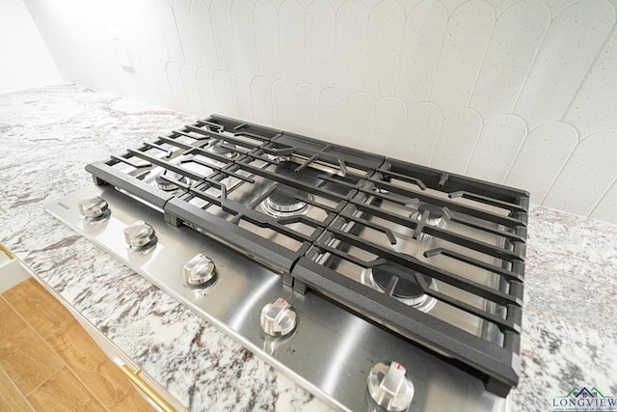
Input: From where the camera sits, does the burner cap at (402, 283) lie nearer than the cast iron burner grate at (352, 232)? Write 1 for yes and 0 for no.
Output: 1
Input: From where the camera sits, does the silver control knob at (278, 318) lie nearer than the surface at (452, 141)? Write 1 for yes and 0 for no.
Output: 1
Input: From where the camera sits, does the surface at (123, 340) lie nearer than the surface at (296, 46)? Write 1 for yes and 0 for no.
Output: 1
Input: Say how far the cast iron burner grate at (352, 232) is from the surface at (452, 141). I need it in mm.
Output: 270
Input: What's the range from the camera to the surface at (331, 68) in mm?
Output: 675
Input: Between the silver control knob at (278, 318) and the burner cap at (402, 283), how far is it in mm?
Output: 166
